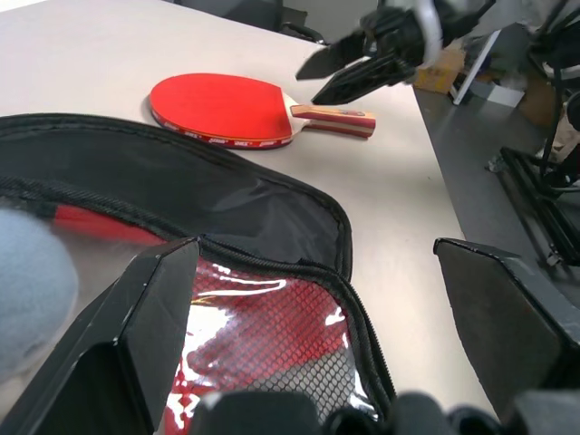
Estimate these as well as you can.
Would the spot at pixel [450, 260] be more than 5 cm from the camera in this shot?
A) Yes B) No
A
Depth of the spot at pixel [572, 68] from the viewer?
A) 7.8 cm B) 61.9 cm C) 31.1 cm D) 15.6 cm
C
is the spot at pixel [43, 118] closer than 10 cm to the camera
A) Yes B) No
B
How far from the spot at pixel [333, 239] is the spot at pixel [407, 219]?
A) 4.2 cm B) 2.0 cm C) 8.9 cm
C
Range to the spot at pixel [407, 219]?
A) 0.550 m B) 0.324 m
B
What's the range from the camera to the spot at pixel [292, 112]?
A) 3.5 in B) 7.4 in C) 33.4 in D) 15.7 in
D
